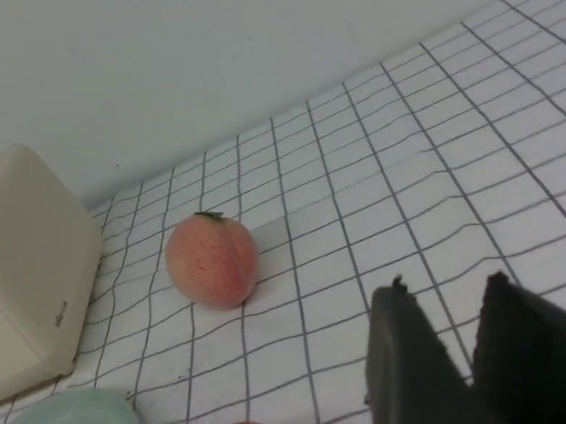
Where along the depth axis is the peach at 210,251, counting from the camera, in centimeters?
49.3
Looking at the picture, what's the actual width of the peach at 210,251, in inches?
2.9
